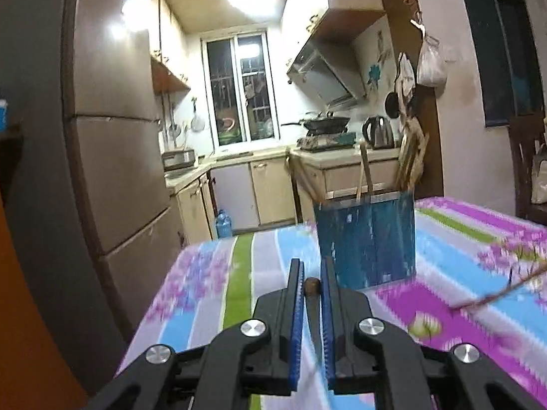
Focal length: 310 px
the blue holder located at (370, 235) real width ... 0.142m.
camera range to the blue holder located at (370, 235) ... 0.417m.
